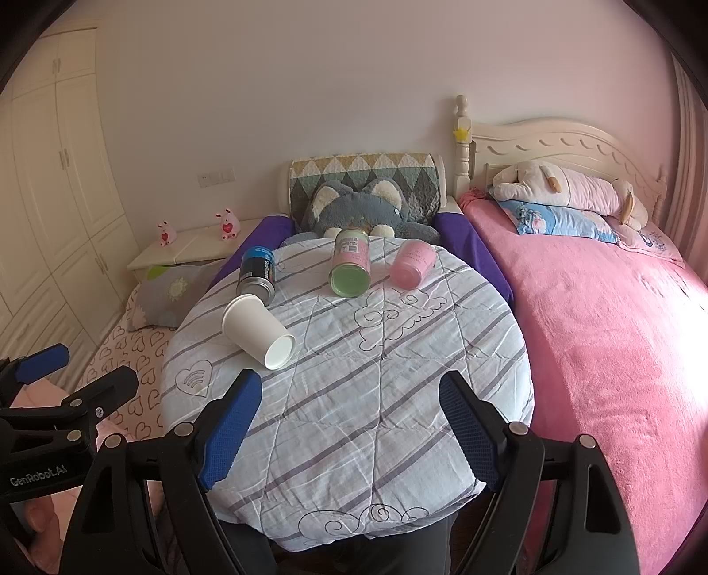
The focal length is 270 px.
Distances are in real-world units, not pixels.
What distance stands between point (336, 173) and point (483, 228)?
0.649m

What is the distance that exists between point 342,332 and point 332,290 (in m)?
0.103

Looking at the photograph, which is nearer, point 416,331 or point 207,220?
point 416,331

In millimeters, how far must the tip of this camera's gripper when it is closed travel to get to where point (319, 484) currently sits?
163

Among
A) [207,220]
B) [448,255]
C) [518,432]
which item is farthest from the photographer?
[207,220]

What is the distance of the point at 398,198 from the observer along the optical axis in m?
1.016

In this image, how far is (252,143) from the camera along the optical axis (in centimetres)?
116.6

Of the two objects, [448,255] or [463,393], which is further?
[448,255]

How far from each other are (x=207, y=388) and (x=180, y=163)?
1.545m

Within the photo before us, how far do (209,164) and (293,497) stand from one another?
1.587 metres

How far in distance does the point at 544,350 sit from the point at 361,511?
0.543 meters

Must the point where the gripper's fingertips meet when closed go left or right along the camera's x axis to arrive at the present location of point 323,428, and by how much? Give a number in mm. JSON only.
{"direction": "left", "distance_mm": 28}

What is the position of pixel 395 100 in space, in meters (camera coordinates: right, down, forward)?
(0.214, -0.922, 0.978)

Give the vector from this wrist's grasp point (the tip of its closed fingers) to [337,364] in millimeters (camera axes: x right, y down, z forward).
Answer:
(-15, 39, 205)

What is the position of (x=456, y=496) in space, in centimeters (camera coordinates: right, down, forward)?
(10.4, 18.6, 20.0)

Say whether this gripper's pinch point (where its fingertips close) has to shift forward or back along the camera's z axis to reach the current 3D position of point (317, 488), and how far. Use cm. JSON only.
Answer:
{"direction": "forward", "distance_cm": 8.4}

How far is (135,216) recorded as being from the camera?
1470 millimetres

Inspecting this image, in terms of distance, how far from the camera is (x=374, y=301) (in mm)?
421

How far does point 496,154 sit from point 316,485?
4.603 feet

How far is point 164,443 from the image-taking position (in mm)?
63

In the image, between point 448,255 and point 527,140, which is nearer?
point 448,255

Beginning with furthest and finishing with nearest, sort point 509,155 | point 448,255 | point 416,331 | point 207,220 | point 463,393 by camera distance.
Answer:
point 207,220
point 509,155
point 448,255
point 416,331
point 463,393

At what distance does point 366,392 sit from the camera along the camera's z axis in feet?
0.980

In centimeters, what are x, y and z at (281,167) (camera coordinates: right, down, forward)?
(-32.1, -64.8, 116.6)

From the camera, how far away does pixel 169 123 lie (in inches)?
42.16

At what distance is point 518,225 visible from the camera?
0.875 m

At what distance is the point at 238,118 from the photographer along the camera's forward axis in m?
1.078
